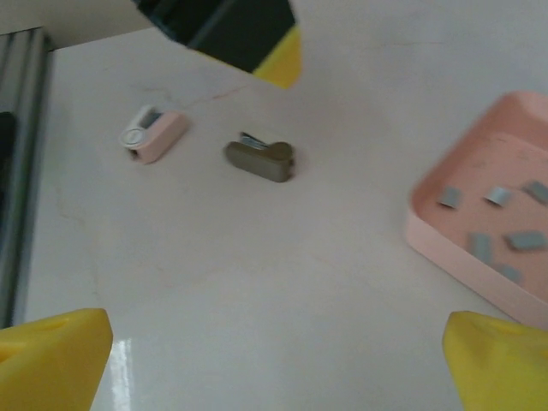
Report the point-to-point distance between the point at 145,382 and the point at 174,170.
A) 36 cm
B) 18 cm
C) 5 cm
D) 9 cm
Answer:
B) 18 cm
what is distance of the small pink stapler @ 155,136 to the camera
A) 57 cm
B) 10 cm
C) 18 cm
D) 32 cm
Answer:
D) 32 cm
Depth to the point at 322,170, please.
A) 31 cm
B) 49 cm
Answer:
A) 31 cm
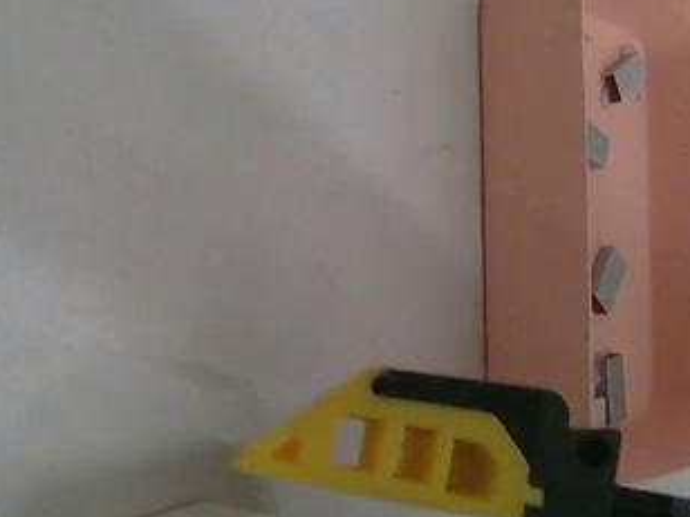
Report the point-to-point distance between the point at 406,238 and the staples @ 608,278.
A) 11 cm
B) 16 cm
Answer:
A) 11 cm
what is distance of the point at 135,345 to the camera
A) 14 cm
B) 21 cm
Answer:
B) 21 cm
Depth to the staples @ 608,278, please.
A) 73 cm
B) 35 cm
C) 153 cm
D) 17 cm
Answer:
B) 35 cm
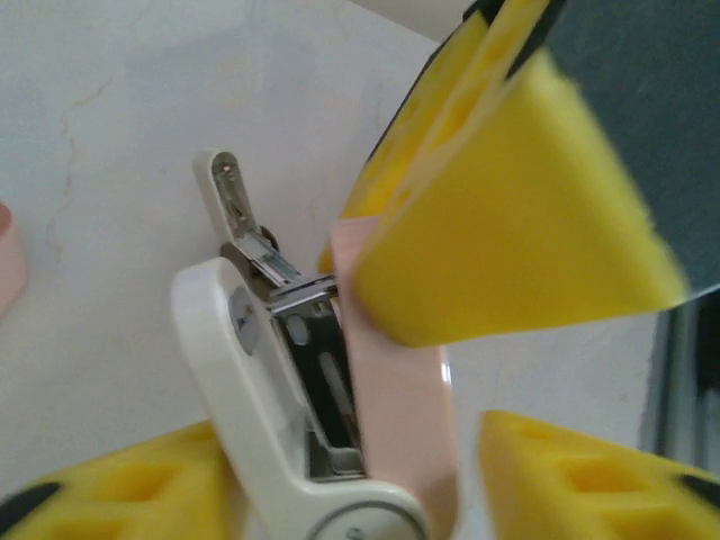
Report the point-to-point distance between the small white-and-pink stapler @ 242,370 and the point at 42,231.
A) 27 cm
B) 53 cm
Answer:
A) 27 cm
what is distance of the point at 657,137 to the camera
A) 5 cm
B) 3 cm
Answer:
A) 5 cm
Depth to the small white-and-pink stapler @ 242,370, please.
A) 6 cm
B) 4 cm
C) 11 cm
D) 2 cm
Answer:
A) 6 cm
